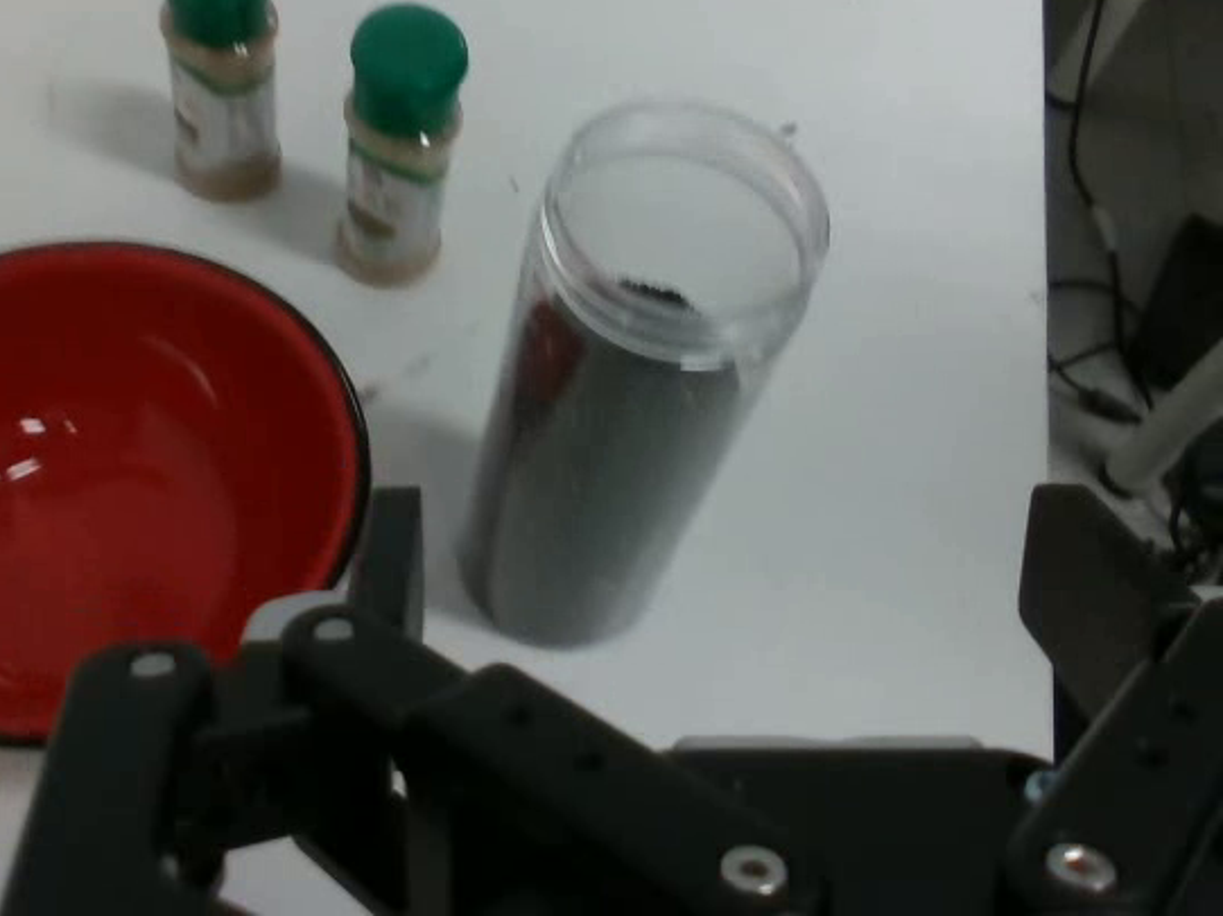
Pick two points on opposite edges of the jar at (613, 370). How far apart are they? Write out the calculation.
True size ≈ 5.9 cm
Opposite edges: (509, 333), (745, 418)
Size in the image = √((745 - 509)² + (418 - 333)²) = 251 px
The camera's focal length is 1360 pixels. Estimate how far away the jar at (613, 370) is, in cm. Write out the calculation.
Depth = focal length × true size / size in the image = 1360 × 5.9 / 251 = 32.0 cm
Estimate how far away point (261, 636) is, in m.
0.14
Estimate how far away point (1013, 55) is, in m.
0.60
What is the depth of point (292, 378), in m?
0.41
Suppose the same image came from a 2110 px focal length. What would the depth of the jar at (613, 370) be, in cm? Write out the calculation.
Depth = focal length × true size / size in the image = 2110 × 5.9 / 251 = 49.6 cm
